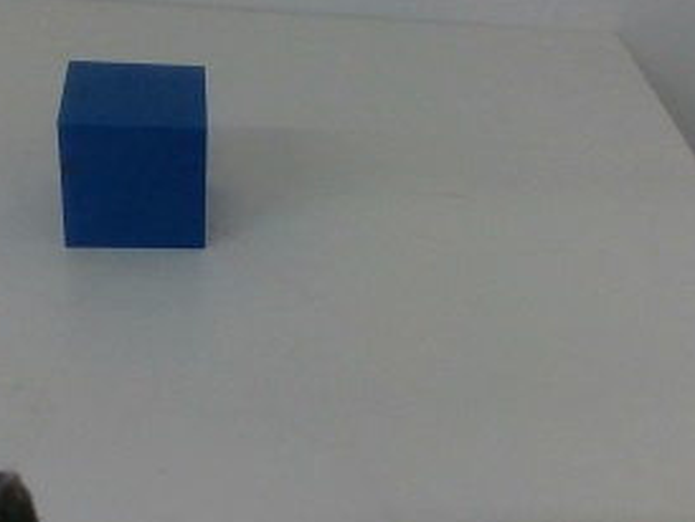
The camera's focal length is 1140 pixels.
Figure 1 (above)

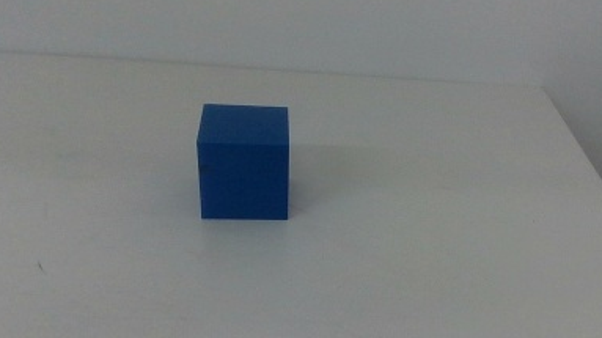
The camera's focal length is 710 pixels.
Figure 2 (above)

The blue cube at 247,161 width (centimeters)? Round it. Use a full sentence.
The estimated width of the blue cube at 247,161 is 5 centimeters.
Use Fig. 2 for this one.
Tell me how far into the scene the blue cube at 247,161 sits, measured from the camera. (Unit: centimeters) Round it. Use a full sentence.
The distance between the camera and the blue cube at 247,161 comes out to 41 centimeters.
